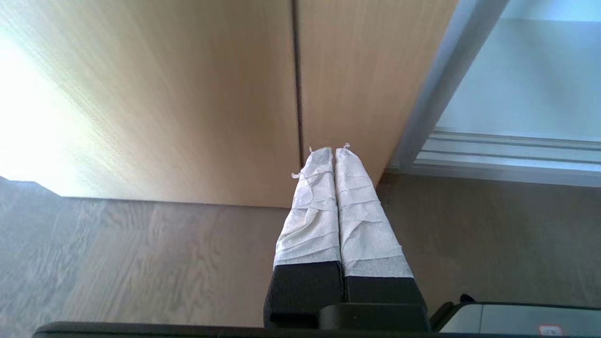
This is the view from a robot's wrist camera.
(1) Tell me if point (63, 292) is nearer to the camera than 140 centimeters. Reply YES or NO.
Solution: YES
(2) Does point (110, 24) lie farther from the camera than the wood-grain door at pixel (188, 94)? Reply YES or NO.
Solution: NO
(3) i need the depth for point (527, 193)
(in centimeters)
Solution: Roughly 82 centimeters
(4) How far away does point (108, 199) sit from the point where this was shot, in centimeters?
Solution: Roughly 84 centimeters
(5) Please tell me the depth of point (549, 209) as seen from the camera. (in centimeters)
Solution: Roughly 80 centimeters
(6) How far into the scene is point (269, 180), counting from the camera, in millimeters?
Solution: Roughly 650 millimeters
